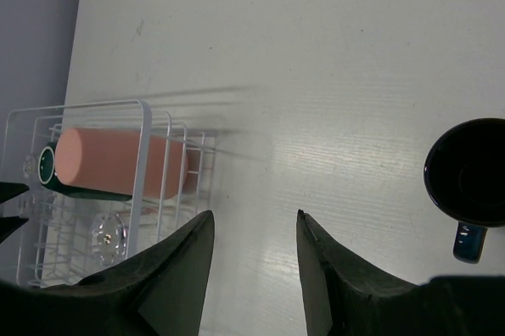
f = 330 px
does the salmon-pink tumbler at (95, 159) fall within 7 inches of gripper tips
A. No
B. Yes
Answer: A.
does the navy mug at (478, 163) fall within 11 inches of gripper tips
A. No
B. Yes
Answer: B.
